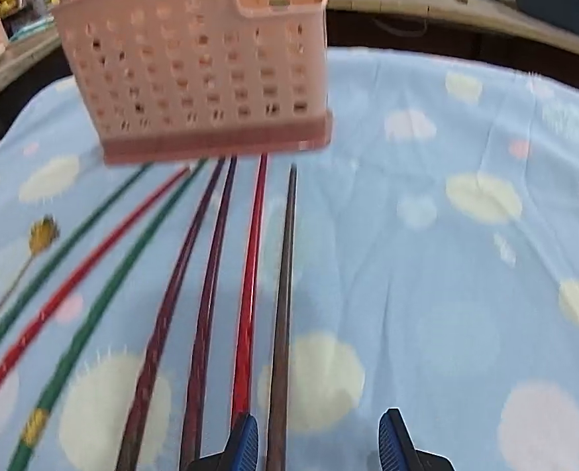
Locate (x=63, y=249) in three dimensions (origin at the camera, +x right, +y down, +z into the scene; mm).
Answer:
(-153, 2, 250)

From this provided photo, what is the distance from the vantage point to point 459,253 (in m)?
0.210

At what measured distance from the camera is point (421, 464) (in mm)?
81

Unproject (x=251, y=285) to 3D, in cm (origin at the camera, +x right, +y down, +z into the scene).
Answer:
(-1.9, 2.5, 20.8)

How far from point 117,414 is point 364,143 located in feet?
0.779

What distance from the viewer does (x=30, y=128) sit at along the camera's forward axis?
15.79 inches

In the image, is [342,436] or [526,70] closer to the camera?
[342,436]

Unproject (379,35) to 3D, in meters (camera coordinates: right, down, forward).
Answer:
(0.154, -0.374, 0.679)

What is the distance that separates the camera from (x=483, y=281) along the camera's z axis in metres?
0.196

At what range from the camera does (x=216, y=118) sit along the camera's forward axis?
282mm

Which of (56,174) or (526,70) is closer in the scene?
(56,174)

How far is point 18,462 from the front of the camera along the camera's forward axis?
0.472 ft

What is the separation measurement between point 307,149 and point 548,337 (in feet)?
0.656

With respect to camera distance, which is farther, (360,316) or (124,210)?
(124,210)

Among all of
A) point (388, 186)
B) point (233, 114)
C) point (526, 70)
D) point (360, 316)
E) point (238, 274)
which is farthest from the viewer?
point (526, 70)

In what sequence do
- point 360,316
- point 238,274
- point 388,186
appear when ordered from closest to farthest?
point 360,316, point 238,274, point 388,186

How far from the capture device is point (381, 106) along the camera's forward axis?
33.0 centimetres

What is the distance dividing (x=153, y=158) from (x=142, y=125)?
1.10 inches

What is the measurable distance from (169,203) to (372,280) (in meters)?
0.142

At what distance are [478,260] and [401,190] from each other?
0.068m

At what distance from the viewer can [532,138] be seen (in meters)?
0.282

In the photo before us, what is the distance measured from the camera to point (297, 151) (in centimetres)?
29.3

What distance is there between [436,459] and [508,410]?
3.48 inches
